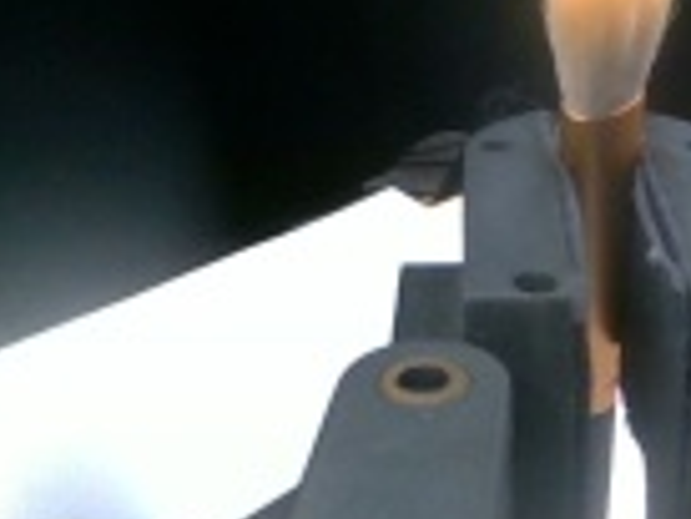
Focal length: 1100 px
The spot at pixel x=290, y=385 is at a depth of 528mm.
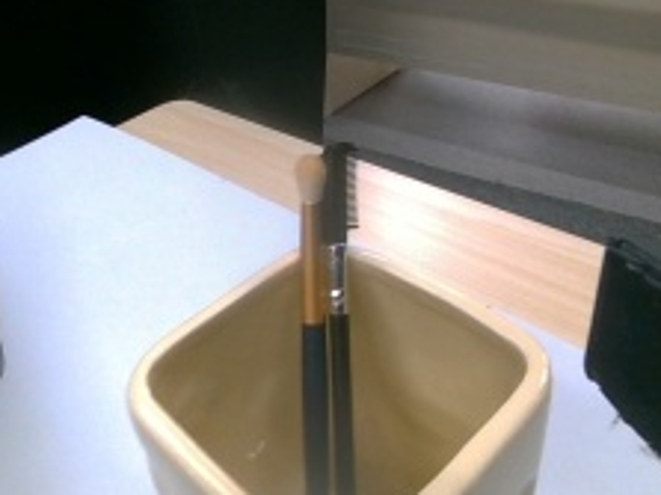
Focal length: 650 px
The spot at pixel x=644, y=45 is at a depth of 1265mm.
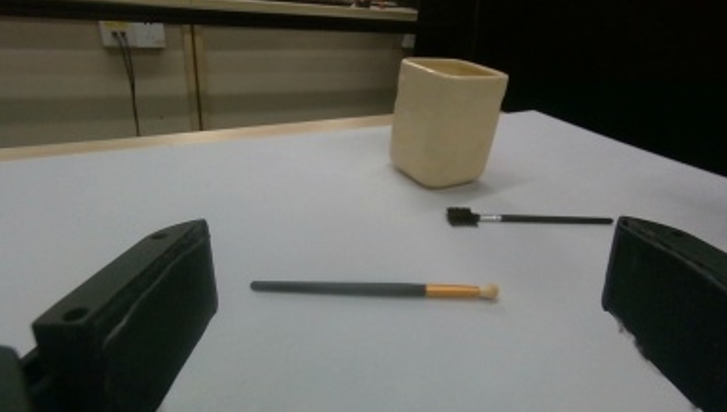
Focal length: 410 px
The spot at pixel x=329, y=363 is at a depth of 213mm.
